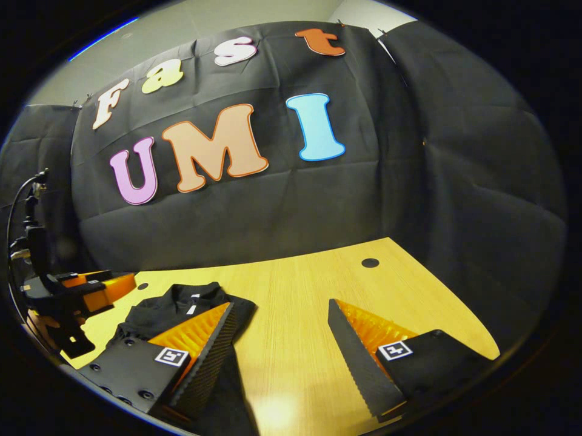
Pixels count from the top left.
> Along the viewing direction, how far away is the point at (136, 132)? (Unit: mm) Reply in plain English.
From where the picture was taken, the point at (136, 132) is about 602 mm away.
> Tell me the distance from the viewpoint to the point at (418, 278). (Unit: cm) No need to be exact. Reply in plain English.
The point at (418, 278) appears at a camera distance of 44 cm.
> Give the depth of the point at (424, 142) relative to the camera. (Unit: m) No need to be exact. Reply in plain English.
From the lens, the point at (424, 142) is about 0.69 m away.
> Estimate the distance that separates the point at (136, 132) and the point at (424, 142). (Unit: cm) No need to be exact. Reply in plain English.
The point at (424, 142) lies at a distance from the point at (136, 132) of about 126 cm.
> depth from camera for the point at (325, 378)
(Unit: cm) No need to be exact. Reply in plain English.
From the viewpoint of this photo, the point at (325, 378) is 21 cm away.
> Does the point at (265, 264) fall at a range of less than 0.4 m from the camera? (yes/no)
no
